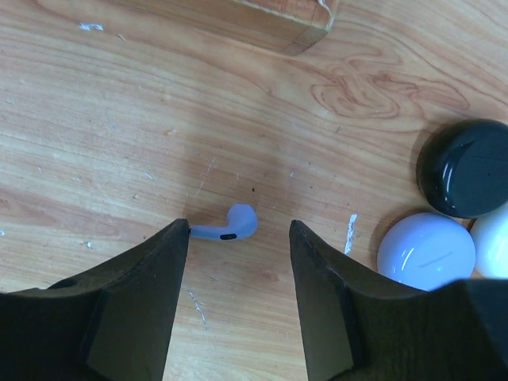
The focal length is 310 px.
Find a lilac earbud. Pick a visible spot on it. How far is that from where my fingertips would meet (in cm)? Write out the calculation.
Where the fingertips would meet: at (238, 229), depth ≈ 14.9 cm
Lilac earbud: at (242, 217), depth ≈ 15.2 cm
Ahead = object depth − fingertip depth = 15.2 − 14.9 = 0.3 cm
Right of the fingertips ≈ 0.2 cm
Down from the fingertips ≈ -0.5 cm
Distance = √(ahead² + right² + down²) = √(0.3² + 0.2² + (-0.5)²) = 0.6 cm
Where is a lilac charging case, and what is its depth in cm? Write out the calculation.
Pixel: (425, 253)
Edges: (384, 236), (473, 266)
Size in the image = √((473 − 384)² + (266 − 236)²) = 94 px
Physical size ≈ 4.6 cm
Depth = focal length × physical size / size in the image = 310 × 4.6 / 94 = 15.2 cm
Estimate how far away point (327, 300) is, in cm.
8.1
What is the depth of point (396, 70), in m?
0.146
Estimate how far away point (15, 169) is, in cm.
13.7
